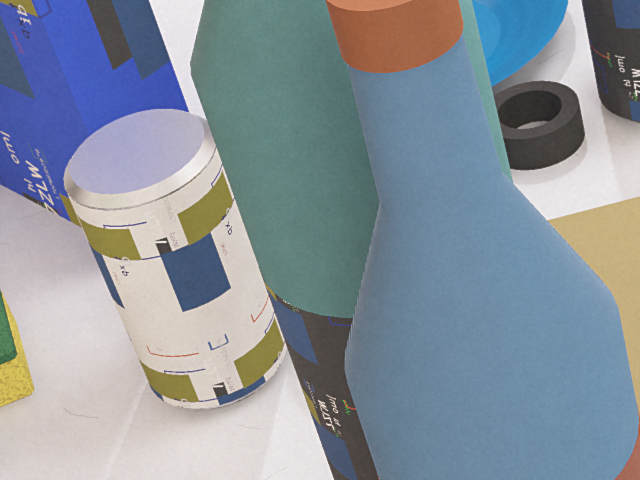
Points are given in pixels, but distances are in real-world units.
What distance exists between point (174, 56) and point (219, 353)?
1.041ft

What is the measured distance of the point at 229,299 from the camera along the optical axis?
716mm

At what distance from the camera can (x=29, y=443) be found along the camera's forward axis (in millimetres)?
763

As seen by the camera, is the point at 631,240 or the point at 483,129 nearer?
the point at 483,129

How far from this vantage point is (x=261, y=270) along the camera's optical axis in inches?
21.74

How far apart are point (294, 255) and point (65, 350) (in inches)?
12.25

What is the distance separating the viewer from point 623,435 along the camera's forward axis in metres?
0.46

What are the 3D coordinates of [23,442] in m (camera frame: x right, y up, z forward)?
(-0.133, -0.091, 0.764)

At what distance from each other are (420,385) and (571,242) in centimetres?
29.5

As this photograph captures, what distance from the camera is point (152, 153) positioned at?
0.69 m

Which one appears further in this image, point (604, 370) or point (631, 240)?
point (631, 240)

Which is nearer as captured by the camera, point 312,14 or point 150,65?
point 312,14

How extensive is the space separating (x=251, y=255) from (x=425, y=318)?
304mm

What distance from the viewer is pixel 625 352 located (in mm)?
457

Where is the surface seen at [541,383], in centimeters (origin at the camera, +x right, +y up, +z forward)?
(5.6, -3.6, 43.0)

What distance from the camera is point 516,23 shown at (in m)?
0.92

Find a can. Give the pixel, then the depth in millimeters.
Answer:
(176, 258), 694 millimeters

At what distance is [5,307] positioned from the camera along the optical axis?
810 mm
